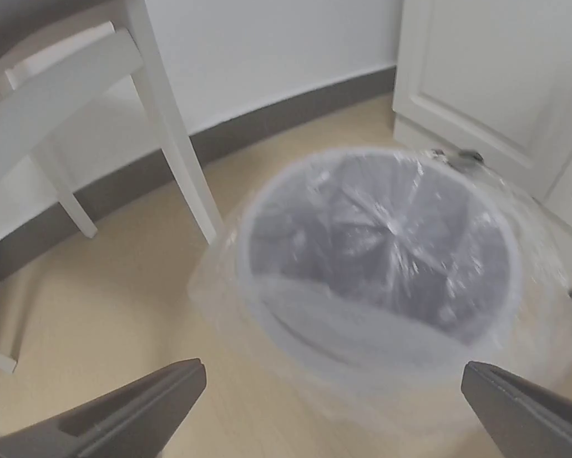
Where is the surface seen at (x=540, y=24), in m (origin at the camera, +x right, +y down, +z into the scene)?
(0.352, -0.299, 0.252)

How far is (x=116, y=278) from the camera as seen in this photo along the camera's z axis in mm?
523

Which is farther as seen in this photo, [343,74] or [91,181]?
[343,74]

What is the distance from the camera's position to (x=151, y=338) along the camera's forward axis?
17.24 inches

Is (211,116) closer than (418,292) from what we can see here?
No

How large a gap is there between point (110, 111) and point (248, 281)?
53.1cm

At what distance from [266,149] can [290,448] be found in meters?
0.613

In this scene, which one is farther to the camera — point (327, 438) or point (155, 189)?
point (155, 189)

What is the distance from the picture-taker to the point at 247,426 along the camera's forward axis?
0.340m

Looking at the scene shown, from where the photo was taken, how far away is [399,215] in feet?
0.912

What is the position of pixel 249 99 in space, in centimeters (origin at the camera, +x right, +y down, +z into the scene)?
(-9.3, -31.2, 66.4)

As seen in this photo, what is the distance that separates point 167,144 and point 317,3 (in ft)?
1.803

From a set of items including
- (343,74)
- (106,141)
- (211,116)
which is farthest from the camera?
(343,74)

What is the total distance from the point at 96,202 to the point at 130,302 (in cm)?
27.4

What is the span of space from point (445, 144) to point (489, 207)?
1.215ft

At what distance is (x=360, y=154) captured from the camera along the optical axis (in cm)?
28.4

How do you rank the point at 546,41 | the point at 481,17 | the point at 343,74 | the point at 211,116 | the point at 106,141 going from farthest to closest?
the point at 343,74 > the point at 211,116 > the point at 106,141 > the point at 481,17 > the point at 546,41

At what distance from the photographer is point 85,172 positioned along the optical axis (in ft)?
1.847

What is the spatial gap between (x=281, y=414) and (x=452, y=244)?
30.5 cm

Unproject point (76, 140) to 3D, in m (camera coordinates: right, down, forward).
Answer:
(-0.433, -0.176, 0.512)

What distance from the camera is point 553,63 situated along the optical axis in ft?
0.865

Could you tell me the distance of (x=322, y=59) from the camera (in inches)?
26.82

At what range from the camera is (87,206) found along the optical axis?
0.602m
